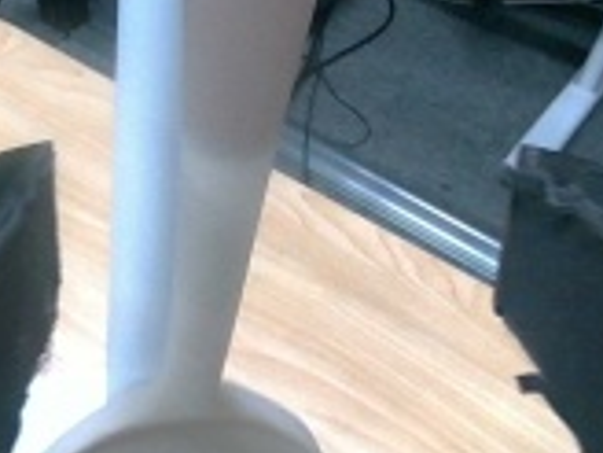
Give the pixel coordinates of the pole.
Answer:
(156, 5)

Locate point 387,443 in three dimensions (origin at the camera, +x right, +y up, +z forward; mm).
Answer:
(42, -109, 423)

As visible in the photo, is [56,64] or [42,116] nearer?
[42,116]

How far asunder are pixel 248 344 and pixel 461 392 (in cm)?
11.7

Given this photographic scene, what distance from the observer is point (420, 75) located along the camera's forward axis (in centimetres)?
166.5

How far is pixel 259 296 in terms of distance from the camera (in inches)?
18.64

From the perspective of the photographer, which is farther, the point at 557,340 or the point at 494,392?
the point at 494,392

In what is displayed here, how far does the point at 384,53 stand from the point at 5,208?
1.675 m

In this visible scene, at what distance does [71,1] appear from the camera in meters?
1.553

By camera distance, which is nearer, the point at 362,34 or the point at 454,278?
the point at 454,278

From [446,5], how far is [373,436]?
1.597m

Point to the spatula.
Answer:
(233, 5)

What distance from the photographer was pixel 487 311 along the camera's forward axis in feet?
1.616

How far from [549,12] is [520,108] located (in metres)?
0.398

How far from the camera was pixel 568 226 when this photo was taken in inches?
3.51

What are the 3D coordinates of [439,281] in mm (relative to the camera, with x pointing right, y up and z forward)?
(81, -32, 503)

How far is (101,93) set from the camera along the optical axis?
0.575m

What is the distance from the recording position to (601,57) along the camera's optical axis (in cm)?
160.3

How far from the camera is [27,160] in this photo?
0.091 m
